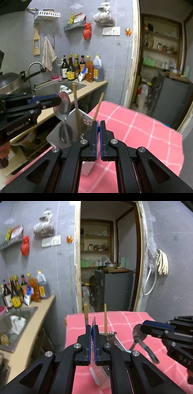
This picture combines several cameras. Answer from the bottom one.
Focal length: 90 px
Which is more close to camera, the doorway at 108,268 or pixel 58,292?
pixel 58,292
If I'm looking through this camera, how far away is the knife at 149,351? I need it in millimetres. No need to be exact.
280
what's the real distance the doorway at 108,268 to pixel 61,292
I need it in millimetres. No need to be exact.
911
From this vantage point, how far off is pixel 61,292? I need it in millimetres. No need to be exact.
820
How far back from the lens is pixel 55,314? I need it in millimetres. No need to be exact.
887
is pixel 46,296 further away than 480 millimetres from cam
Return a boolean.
true
